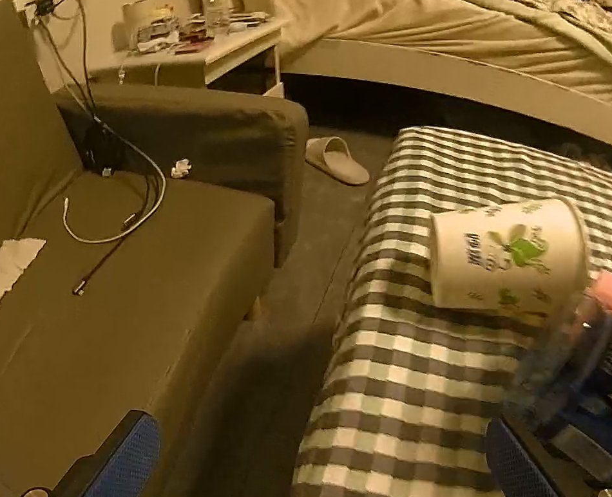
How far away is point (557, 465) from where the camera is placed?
2.76 inches

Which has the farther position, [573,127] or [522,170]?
[573,127]

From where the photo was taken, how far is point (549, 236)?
0.174 meters

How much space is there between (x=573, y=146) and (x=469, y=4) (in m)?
0.668

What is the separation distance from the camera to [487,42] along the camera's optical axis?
1024 mm

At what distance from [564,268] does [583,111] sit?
1225 millimetres

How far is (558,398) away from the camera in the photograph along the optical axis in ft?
0.416

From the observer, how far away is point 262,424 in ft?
2.242

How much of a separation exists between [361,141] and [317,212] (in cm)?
43.0

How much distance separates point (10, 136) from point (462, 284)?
0.804 meters

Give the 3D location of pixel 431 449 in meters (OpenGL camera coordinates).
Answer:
(0.058, -0.092, -0.160)

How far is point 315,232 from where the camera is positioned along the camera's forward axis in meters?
1.063

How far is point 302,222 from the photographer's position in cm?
109.0

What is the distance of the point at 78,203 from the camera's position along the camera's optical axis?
0.673 meters

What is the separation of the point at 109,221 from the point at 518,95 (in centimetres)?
119.1

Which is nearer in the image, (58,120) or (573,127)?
(58,120)

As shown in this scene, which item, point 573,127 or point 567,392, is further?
point 573,127

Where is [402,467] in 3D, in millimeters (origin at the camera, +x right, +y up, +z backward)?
(43, -97, -155)

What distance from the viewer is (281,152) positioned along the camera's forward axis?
0.634 meters

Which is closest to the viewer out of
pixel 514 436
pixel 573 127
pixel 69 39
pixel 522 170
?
pixel 514 436

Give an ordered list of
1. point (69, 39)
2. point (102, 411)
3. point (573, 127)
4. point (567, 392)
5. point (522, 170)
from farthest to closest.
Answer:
point (573, 127) → point (69, 39) → point (102, 411) → point (522, 170) → point (567, 392)

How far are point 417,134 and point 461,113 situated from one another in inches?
47.32

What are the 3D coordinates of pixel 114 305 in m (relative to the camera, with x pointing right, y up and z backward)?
(-0.265, -0.071, -0.499)
